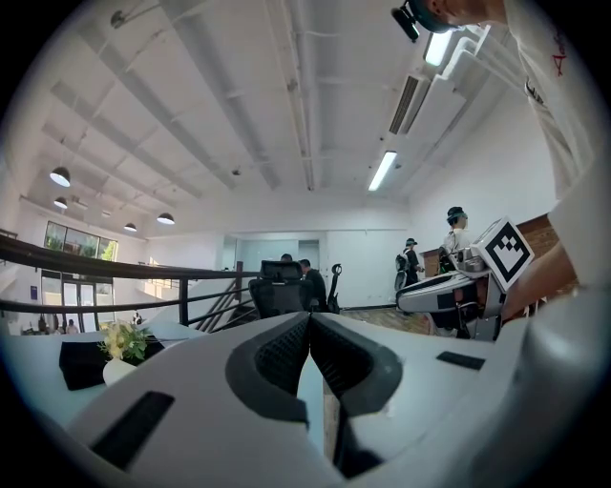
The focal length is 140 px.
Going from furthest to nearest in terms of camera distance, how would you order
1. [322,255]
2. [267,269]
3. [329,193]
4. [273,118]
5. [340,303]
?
[322,255] → [329,193] → [340,303] → [273,118] → [267,269]

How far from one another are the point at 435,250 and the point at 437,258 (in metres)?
0.217

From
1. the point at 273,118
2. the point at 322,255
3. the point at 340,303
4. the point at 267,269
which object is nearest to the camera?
the point at 267,269

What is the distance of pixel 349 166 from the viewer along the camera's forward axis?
10.633 ft

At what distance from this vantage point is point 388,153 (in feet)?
6.655

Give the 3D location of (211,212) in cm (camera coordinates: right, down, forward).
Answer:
(-331.3, -99.3, 436.8)

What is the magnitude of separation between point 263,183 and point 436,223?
489.9 centimetres

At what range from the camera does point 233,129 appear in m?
2.068

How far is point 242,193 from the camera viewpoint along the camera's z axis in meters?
4.379

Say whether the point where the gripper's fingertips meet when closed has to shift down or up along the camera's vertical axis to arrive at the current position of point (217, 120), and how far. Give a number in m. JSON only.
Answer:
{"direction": "up", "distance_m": 2.394}

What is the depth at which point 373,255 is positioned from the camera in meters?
3.722

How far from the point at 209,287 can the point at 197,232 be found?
2718 mm

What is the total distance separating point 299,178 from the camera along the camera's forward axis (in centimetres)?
402.0

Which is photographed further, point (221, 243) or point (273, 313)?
point (221, 243)

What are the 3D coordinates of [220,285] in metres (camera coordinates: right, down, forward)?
(-2.034, 1.040, 2.960)

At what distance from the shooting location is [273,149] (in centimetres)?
290.2

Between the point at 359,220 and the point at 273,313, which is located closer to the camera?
the point at 273,313

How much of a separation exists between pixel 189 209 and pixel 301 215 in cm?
431.0

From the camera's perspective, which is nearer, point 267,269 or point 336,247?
point 267,269

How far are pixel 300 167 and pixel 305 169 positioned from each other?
35.4cm

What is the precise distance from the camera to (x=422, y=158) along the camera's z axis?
2.295 meters

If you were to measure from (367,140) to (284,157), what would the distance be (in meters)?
1.920

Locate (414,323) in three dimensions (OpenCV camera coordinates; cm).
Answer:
(202.2, 157.1, 212.7)

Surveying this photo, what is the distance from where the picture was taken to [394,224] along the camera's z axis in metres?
3.787

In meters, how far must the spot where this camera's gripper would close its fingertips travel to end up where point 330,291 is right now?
2.238

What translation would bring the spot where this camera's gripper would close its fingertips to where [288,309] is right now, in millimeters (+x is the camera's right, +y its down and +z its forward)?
(-155, 480, 939)

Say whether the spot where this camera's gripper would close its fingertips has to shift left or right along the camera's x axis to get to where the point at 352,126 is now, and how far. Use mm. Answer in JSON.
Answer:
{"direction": "right", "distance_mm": 814}
